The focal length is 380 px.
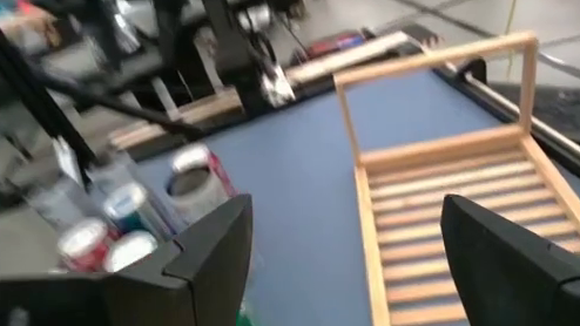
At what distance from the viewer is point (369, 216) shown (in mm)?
488

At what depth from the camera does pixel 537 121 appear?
530 millimetres

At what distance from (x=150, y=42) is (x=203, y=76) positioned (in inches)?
12.86

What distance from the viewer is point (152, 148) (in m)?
0.839

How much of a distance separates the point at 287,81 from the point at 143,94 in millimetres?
559

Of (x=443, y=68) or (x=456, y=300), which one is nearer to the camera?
(x=456, y=300)

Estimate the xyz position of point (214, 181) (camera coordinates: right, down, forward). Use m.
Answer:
(-0.082, 0.019, 0.423)

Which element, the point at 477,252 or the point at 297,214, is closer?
the point at 477,252

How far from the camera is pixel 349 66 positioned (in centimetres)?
91.1

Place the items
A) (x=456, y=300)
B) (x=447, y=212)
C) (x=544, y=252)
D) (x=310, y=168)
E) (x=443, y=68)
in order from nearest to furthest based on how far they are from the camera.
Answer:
1. (x=544, y=252)
2. (x=447, y=212)
3. (x=456, y=300)
4. (x=310, y=168)
5. (x=443, y=68)

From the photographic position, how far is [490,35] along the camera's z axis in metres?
2.416

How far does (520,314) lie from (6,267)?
2.675 ft

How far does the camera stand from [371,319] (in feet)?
1.313

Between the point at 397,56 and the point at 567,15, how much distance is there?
2.363m

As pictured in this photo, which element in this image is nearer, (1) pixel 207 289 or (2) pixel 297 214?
(1) pixel 207 289

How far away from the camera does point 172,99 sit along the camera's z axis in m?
1.160

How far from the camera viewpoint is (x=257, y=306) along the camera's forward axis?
456 millimetres

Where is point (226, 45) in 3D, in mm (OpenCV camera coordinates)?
(-117, -219, 705)

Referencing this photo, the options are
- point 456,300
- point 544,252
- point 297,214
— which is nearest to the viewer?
point 544,252

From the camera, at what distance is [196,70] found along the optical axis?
46.20 inches

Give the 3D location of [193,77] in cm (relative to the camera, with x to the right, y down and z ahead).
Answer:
(-29.2, -26.0, 116.9)

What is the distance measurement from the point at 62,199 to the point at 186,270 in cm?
51.7

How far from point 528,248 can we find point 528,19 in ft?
10.299
